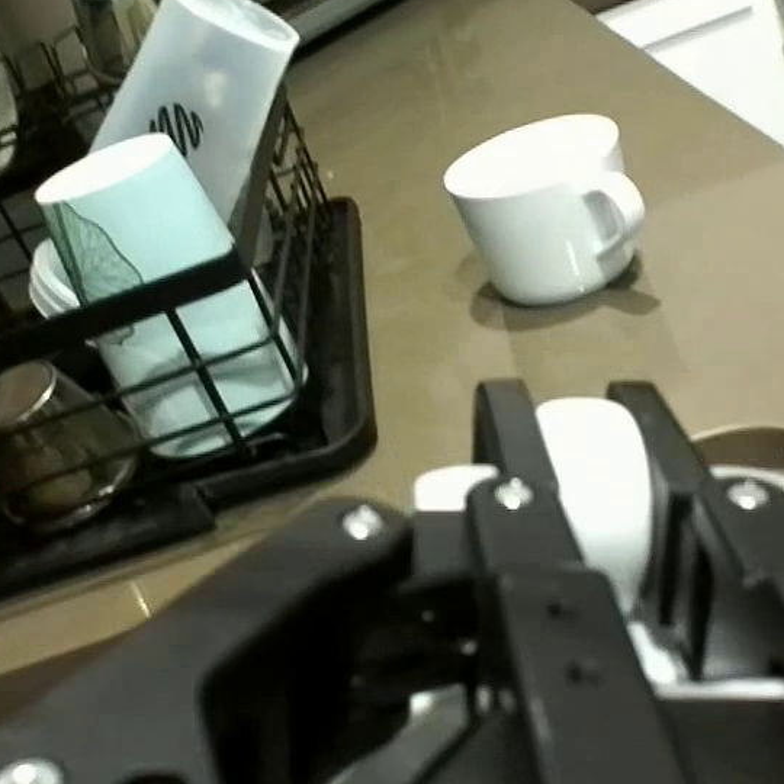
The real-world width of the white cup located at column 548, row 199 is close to 86 mm.
